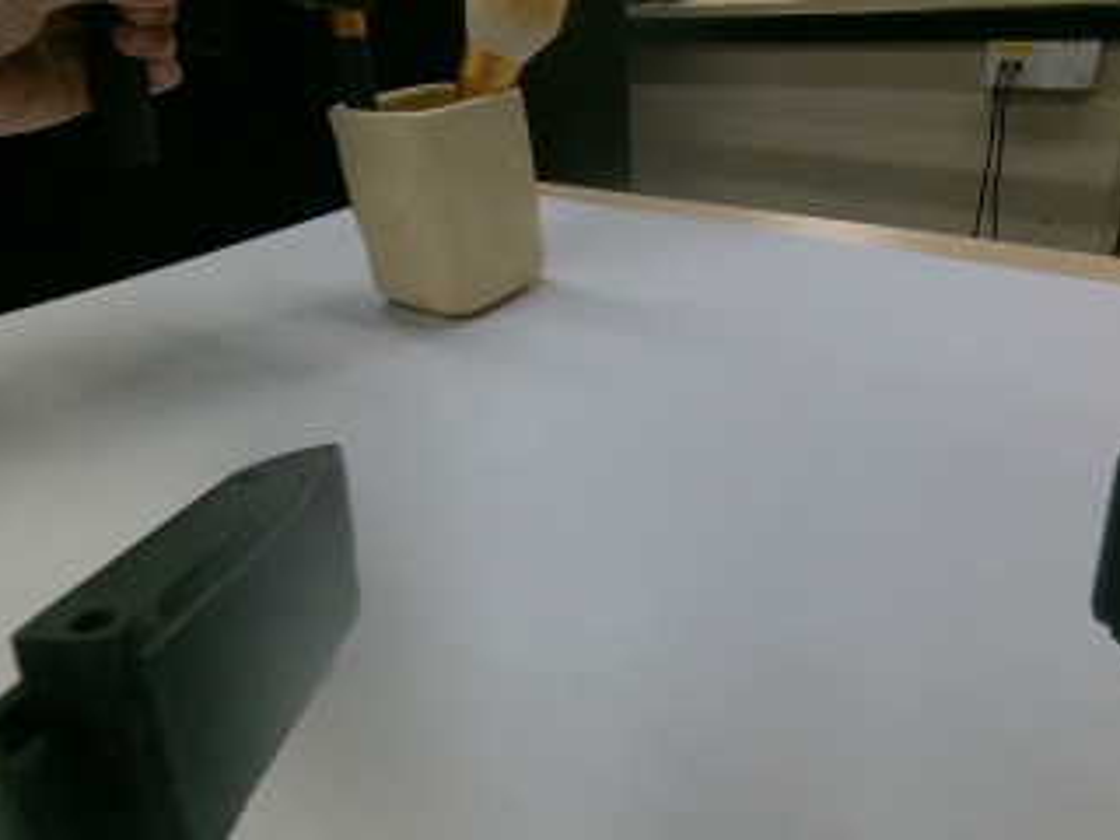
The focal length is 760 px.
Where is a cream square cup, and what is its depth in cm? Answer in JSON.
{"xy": [435, 152], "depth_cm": 36.6}
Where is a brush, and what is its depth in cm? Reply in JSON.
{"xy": [516, 36], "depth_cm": 37.4}
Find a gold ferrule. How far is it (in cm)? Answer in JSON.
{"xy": [488, 75], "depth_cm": 38.7}
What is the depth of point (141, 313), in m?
0.462
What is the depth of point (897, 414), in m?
0.301
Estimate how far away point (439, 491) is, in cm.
28.0
